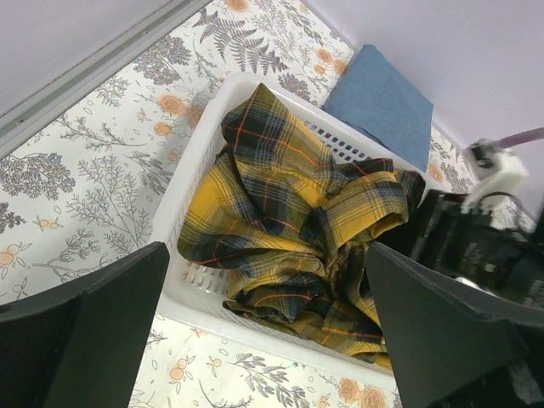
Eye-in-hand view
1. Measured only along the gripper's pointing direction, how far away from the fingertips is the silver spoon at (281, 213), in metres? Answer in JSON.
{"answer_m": null}
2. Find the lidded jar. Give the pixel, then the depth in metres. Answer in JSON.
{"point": null, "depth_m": null}
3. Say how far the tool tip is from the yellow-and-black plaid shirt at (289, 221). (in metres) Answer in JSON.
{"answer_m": 0.179}
